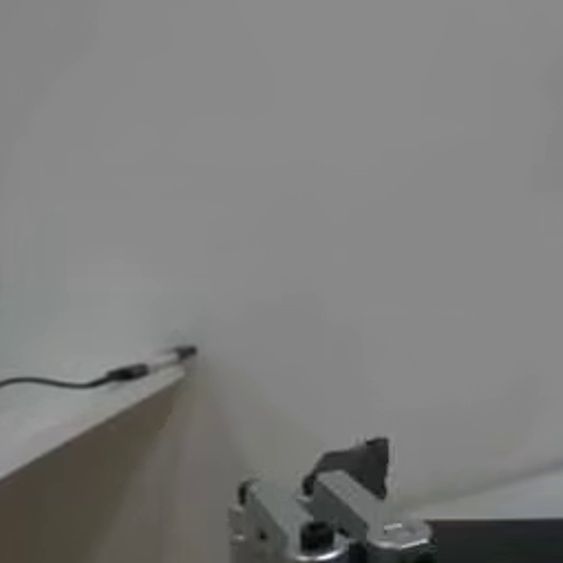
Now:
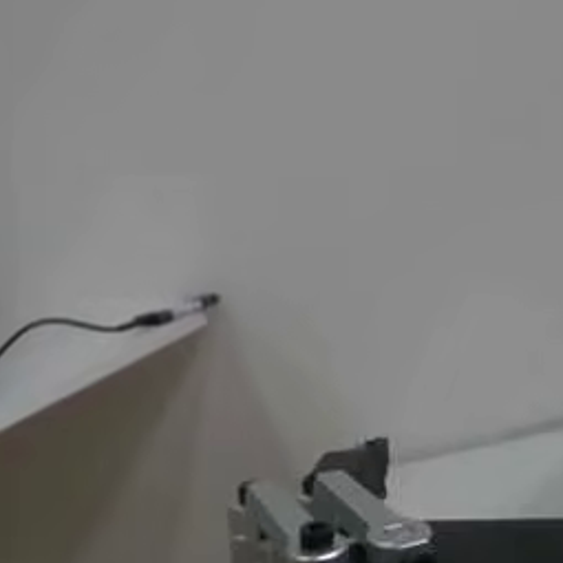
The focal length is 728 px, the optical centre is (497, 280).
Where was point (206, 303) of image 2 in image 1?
[182, 355]
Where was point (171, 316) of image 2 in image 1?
[145, 370]
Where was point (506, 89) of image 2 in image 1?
[484, 132]
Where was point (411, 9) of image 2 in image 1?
[387, 55]
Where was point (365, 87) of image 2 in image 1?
[341, 132]
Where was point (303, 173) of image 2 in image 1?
[280, 220]
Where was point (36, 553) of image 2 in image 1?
out of view
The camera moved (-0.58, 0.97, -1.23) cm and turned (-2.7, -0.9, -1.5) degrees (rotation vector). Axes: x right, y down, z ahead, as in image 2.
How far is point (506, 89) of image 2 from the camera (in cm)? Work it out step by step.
Match in image 1: (484, 132)
Lens distortion: small
Without the rotation = (484, 132) rotated by (2.7, 0.9, 1.5) degrees = (500, 96)
Parallax in y = 96 - 89 = 7 px, too small to triangulate
Depth ≈ 69.0 cm
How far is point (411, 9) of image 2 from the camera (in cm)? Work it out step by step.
Match in image 1: (387, 55)
Lens distortion: small
Without the rotation = (387, 55) rotated by (2.7, 0.9, 1.5) degrees = (403, 15)
Parallax in x = 403 - 411 = -8 px, too small to triangulate
Depth ≈ 68.6 cm
